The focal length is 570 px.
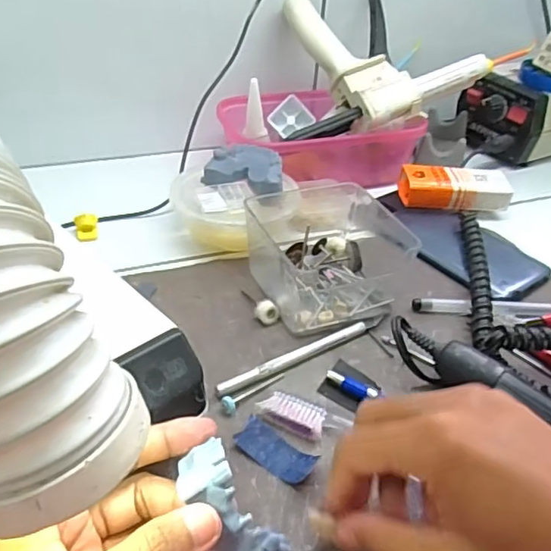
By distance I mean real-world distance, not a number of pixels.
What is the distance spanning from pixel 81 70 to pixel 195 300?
1.295 feet

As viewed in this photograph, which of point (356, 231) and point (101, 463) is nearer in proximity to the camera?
point (101, 463)

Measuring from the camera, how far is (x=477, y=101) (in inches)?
24.62

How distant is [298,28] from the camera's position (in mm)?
538

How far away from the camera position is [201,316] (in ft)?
1.299

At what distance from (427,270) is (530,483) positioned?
26.5 cm

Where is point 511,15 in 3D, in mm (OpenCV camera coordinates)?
(262, -289, 633)

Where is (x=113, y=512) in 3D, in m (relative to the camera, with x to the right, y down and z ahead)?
(-0.069, 0.100, 0.244)

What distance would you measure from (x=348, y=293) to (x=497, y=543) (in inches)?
8.92

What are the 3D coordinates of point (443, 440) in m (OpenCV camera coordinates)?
(0.064, 0.063, 0.218)

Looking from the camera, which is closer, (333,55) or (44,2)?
(333,55)

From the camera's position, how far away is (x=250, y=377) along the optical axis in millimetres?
349

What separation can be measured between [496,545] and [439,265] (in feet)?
0.930

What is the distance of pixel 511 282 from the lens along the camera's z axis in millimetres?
446

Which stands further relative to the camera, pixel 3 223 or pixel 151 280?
pixel 151 280

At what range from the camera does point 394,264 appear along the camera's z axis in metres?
0.464

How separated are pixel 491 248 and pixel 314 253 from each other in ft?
0.507

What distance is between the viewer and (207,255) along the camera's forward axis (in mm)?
456

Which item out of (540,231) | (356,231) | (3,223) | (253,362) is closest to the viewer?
(3,223)

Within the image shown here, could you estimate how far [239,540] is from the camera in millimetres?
227

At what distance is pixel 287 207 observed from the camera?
1.516ft

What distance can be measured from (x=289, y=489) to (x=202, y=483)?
89 millimetres

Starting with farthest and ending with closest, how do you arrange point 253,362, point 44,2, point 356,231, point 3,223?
point 44,2
point 356,231
point 253,362
point 3,223
